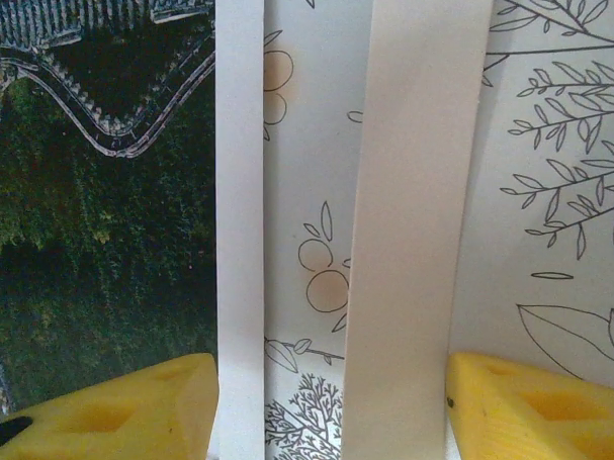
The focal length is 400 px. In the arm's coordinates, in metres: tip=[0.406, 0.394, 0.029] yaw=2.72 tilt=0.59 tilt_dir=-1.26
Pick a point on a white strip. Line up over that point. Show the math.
White strip: at (430, 22)
Spot straight below the gripper: (346, 356)
Error right in the image ≈ 0.023 m
Error up in the image ≈ 0.080 m
Image right, in the arm's axes = (cos(yaw), sin(yaw)) = (cos(2.72), sin(2.72)) = (-0.912, 0.409)
Image up, in the arm's axes = (-sin(yaw), cos(yaw)) = (-0.409, -0.912)
Move = error right × image right + error up × image up = 0.023 × (-0.912, 0.409) + 0.080 × (-0.409, -0.912) = (-0.054, -0.064) m
Target = tip + move = (0.406, 0.394) + (-0.054, -0.064) = (0.352, 0.330) m
Length of the move = √((-0.054)² + (-0.064)²) = 0.084 m
Already lined up (within 0.02 m)? 0.084 ≥ 0.02, so no
